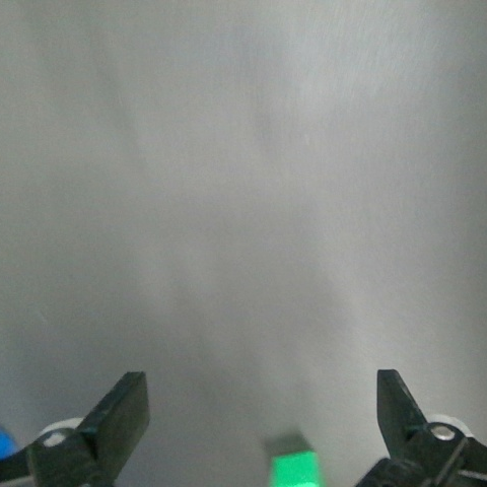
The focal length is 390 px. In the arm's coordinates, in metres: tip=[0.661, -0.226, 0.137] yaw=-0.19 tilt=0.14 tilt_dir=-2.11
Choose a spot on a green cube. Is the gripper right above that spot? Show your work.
Green cube: pixel (295, 470)
Where the gripper would land: (283, 288)
Offset right in the image ≈ 0.007 m
Offset up in the image ≈ -0.152 m
Image right, in the arm's axes = (cos(yaw), sin(yaw)) = (cos(-0.19), sin(-0.19)) = (0.982, -0.189)
Image up, in the arm's axes = (-sin(yaw), cos(yaw)) = (0.189, 0.982)
Move = offset right * image right + offset up * image up = 0.007 * (0.982, -0.189) + (-0.152) * (0.189, 0.982) = (-0.022, -0.151) m
Goal = tip + move = (0.661, -0.226) + (-0.022, -0.151) = (0.639, -0.377) m
Length of the move = sqrt((-0.022)^2 + (-0.151)^2) = 0.153 m
Lined up (within 0.02 m)? 0.153 >= 0.02, so no
